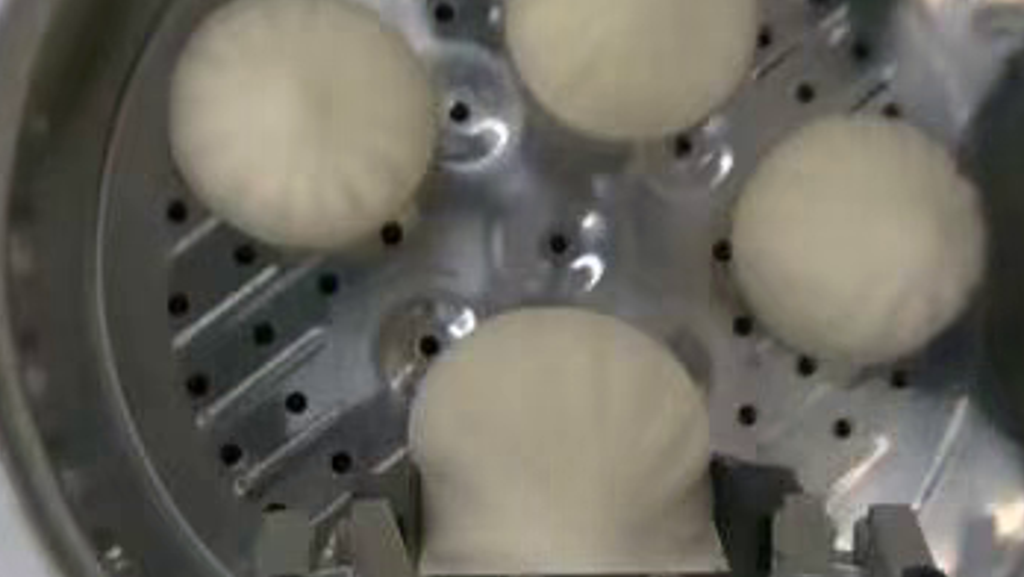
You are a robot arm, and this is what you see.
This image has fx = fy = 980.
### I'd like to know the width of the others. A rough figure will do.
Probably around 3 inches.

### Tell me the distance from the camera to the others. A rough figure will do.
10 inches.

